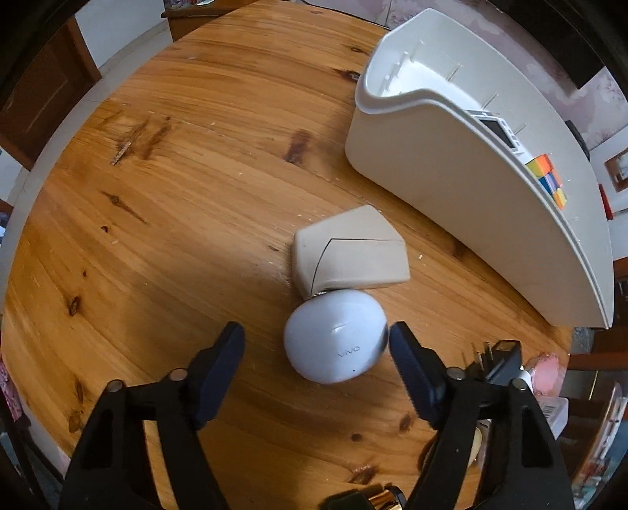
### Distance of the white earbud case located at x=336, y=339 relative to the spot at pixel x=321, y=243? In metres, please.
Approx. 0.044 m.

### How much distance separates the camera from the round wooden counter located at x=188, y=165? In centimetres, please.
Approx. 13.3 cm.

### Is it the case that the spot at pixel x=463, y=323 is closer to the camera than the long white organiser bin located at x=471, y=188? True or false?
False.

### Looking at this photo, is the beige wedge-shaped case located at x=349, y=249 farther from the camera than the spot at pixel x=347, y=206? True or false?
False.

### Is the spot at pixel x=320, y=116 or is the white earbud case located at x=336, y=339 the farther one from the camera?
The spot at pixel x=320, y=116.

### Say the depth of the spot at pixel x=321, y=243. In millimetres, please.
Approx. 111 mm.

